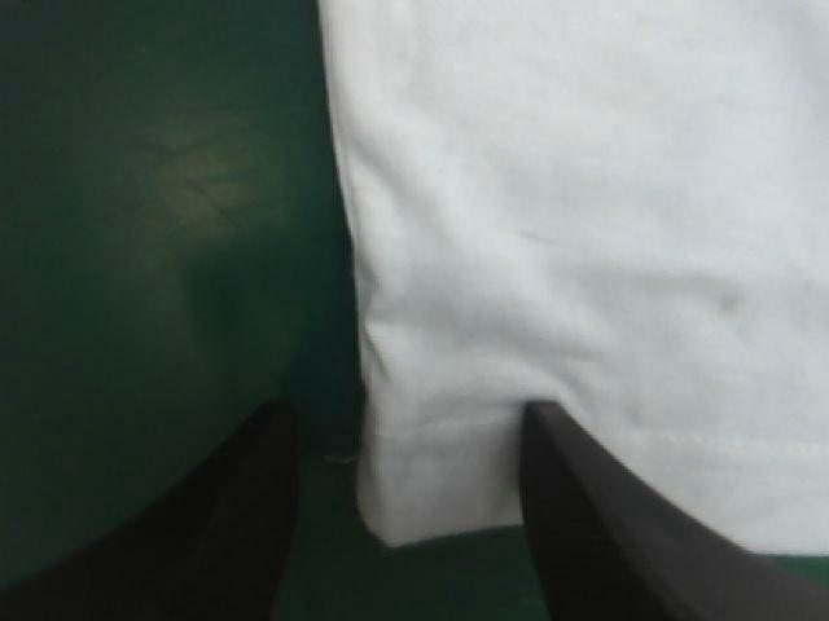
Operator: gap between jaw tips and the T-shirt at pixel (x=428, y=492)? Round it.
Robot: 0.01 meters away.
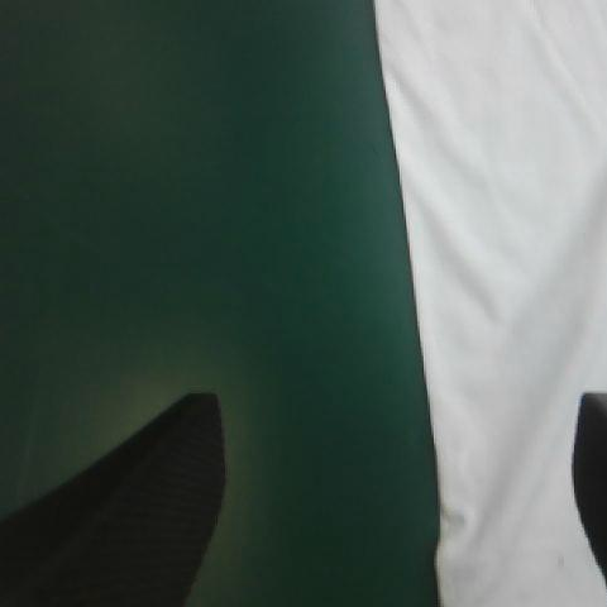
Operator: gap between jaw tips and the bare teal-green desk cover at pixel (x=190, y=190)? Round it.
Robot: 0.24 meters away.
